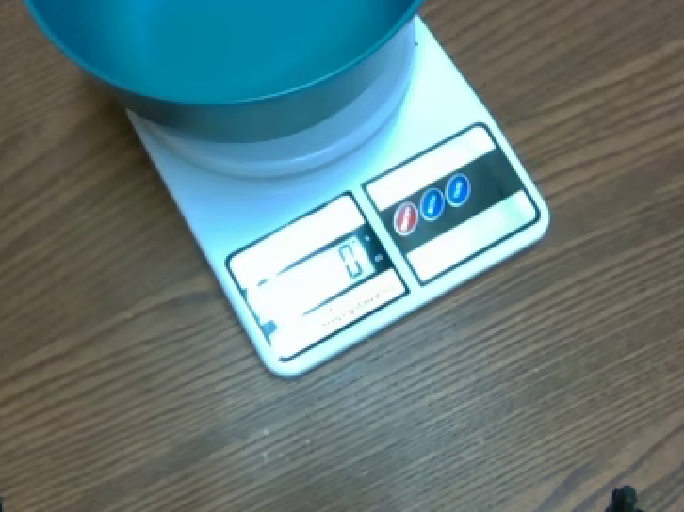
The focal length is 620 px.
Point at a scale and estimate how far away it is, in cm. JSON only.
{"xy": [349, 217], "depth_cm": 28.3}
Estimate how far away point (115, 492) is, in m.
0.278
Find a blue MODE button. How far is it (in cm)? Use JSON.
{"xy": [458, 185], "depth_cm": 28.7}
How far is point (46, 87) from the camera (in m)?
0.331
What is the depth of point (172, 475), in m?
0.279
